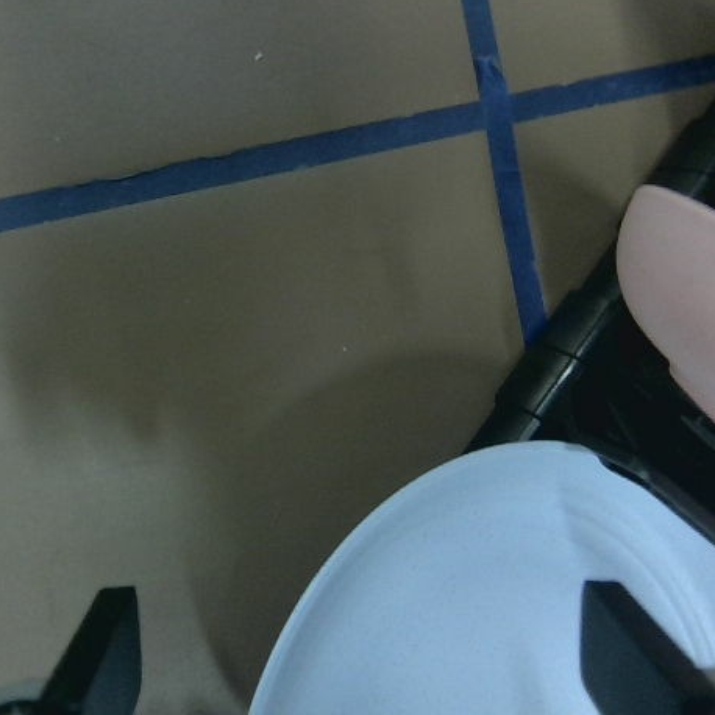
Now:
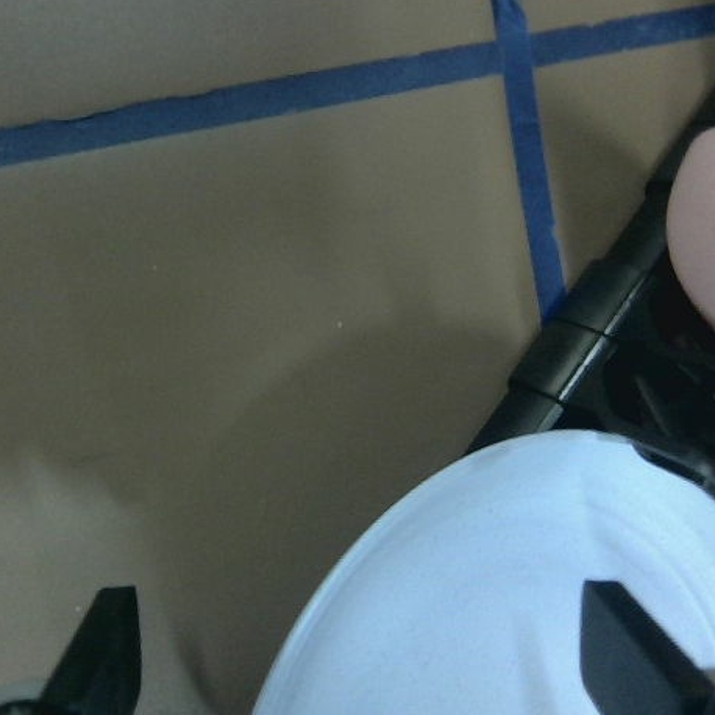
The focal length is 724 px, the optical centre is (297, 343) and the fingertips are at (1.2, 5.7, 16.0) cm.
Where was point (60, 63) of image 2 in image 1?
[109, 132]
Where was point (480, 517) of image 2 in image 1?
[465, 517]
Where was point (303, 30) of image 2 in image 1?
[312, 98]
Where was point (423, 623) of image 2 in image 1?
[417, 612]
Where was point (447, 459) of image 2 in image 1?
[434, 463]
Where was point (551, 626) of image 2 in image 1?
[535, 619]
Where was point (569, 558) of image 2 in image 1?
[547, 555]
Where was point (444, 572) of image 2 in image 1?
[432, 565]
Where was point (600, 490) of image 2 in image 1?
[573, 495]
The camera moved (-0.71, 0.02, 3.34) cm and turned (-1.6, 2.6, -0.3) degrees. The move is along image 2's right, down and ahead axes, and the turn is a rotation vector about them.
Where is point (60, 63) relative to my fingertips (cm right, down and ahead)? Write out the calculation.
Match in image 1: (109, 132)
Lens distortion: small
With the camera's turn undone = (109, 132) rotated by (1.6, -2.6, 0.3) degrees = (73, 106)
Parallax in y = 106 − 63 = 43 px
Pixels from centre = 106 − 343 = -237 px
Depth = (focal length × move down − pixels from centre × move ahead) ÷ parallax = (724 × 0.02 − (-237) × 3.34) ÷ 43 = (14.48 − (-791.58)) ÷ 43 = 806.06 ÷ 43 = 18.7 cm
Right of the camera = (x − centre x) × depth ÷ focal length = (60 − 297) × 18.7 ÷ 724 = -6.1 cm
Down from the camera = (y − centre y) × depth ÷ focal length = (63 − 343) × 18.7 ÷ 724 = -7.2 cm
Offset = (right, down, depth) − fingertips = (-6.1, -7.2, 18.7) − (1.2, 5.7, 16.0) = (-7.3, -12.9, 2.7) cm
Between the fingers? no
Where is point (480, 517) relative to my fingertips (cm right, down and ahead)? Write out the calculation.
Match in image 1: (465, 517)
Lens distortion: small
With the camera's turn undone = (465, 517) rotated by (1.6, -2.6, 0.3) degrees = (429, 495)
Parallax in x = 429 − 480 = -51 px
Pixels from centre = 429 − 297 = 132 px
Depth = (focal length × move right − pixels from centre × move ahead) ÷ parallax = (724 × (-0.71) − 132 × 3.34) ÷ (-51) = (-514.04 − 440.88) ÷ (-51) = -954.92 ÷ (-51) = 18.7 cm
Right of the camera = (x − centre x) × depth ÷ focal length = (480 − 297) × 18.7 ÷ 724 = 4.7 cm
Down from the camera = (y − centre y) × depth ÷ focal length = (517 − 343) × 18.7 ÷ 724 = 4.5 cm
Offset = (right, down, depth) − fingertips = (4.7, 4.5, 18.7) − (1.2, 5.7, 16.0) = (3.5, -1.2, 2.7) cm
Between the fingers? no
